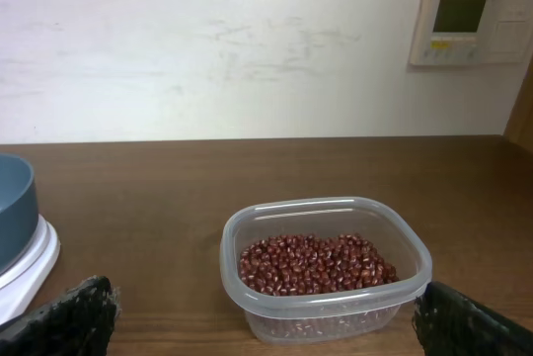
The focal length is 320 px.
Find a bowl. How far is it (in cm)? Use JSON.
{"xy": [299, 319], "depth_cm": 23.3}
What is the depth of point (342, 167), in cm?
53.2
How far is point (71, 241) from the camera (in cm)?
36.3
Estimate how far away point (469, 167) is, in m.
0.541
